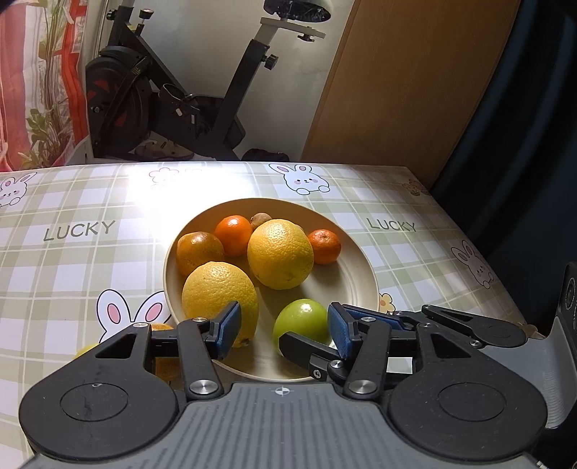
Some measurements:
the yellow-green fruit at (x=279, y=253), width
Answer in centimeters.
Roughly 5 centimeters

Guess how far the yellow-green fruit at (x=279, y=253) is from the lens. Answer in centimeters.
Roughly 20 centimeters

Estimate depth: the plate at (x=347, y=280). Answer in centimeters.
Roughly 26 centimeters

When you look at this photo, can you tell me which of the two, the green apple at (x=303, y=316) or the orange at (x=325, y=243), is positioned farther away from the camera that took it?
The orange

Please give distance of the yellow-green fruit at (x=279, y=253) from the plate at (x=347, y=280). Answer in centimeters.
Roughly 9 centimeters

